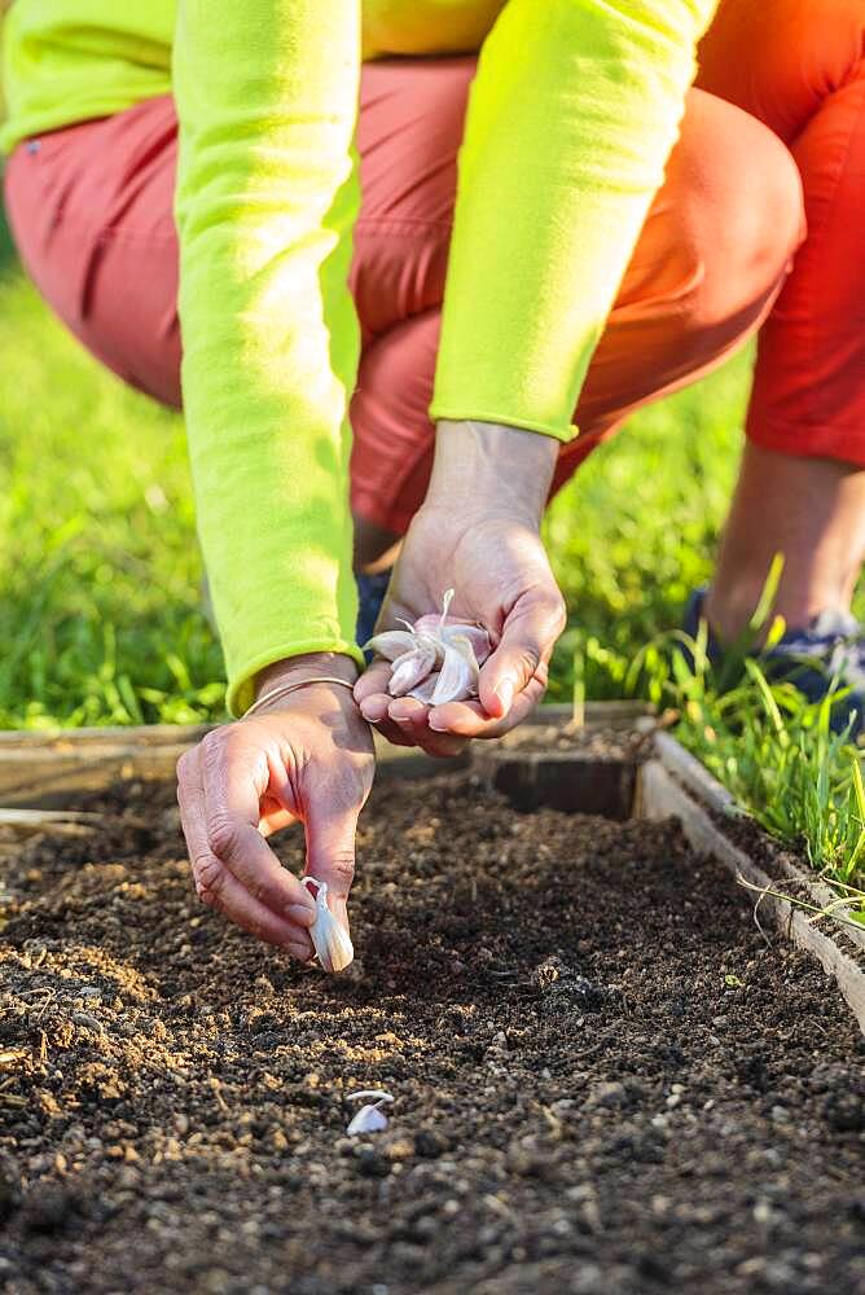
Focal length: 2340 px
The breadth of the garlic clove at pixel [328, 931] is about 1.5 centimeters.
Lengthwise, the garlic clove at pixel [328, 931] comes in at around 4.3 centimeters.
